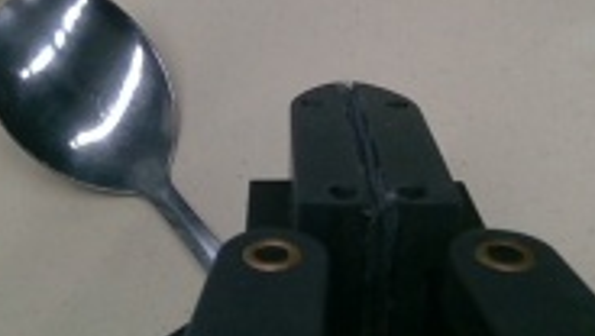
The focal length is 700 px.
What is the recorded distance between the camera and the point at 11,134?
0.148 metres

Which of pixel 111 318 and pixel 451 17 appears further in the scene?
pixel 451 17

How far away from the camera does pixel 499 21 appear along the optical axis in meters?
0.160

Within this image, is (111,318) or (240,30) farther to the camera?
(240,30)

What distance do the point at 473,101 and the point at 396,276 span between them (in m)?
0.080

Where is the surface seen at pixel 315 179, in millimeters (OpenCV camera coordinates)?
(2, 1, 82)

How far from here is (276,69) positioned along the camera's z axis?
0.160 m

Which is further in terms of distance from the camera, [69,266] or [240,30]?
[240,30]

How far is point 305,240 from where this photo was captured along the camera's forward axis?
2.94 inches

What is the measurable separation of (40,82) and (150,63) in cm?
2.5

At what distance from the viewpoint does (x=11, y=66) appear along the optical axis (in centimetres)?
14.0

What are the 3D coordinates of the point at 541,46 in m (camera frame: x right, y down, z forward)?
(0.054, -0.027, 0.156)

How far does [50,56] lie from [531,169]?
0.101 meters

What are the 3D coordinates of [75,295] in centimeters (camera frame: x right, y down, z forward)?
(-4.4, 2.5, 14.0)

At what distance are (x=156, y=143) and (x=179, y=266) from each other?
2.8 cm

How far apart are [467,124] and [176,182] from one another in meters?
0.063

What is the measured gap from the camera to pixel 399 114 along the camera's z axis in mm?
94

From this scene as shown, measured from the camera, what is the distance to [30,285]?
0.464 feet

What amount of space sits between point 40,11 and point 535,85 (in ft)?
0.352

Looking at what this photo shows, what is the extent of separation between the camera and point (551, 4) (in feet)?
0.528

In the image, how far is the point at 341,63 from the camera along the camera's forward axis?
0.159 metres
